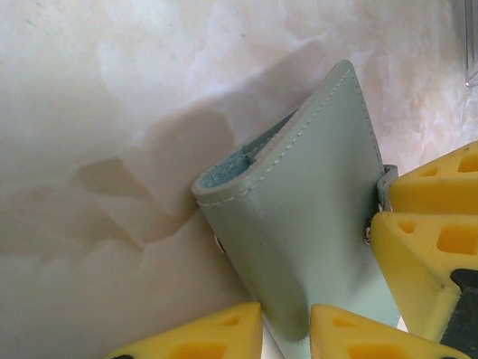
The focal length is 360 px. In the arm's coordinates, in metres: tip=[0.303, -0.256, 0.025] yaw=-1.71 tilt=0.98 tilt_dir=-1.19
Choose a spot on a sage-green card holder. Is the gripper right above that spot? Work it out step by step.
Sage-green card holder: at (287, 204)
Spot straight below the gripper: (286, 320)
Offset right in the picture ≈ -0.006 m
Offset up in the picture ≈ 0.030 m
Picture right, in the arm's axes = (cos(yaw), sin(yaw)) = (cos(-1.71), sin(-1.71)) = (-0.139, -0.990)
Picture up, in the arm's axes = (-sin(yaw), cos(yaw)) = (0.990, -0.139)
Move = offset right × picture right + offset up × picture up = -0.006 × (-0.139, -0.990) + 0.030 × (0.990, -0.139) = (0.031, 0.002) m
Target = tip + move = (0.303, -0.256) + (0.031, 0.002) = (0.334, -0.254) m
Distance to move = √(0.031² + 0.002²) = 0.031 m
Lined up (within 0.02 m)? 0.031 ≥ 0.02, so no
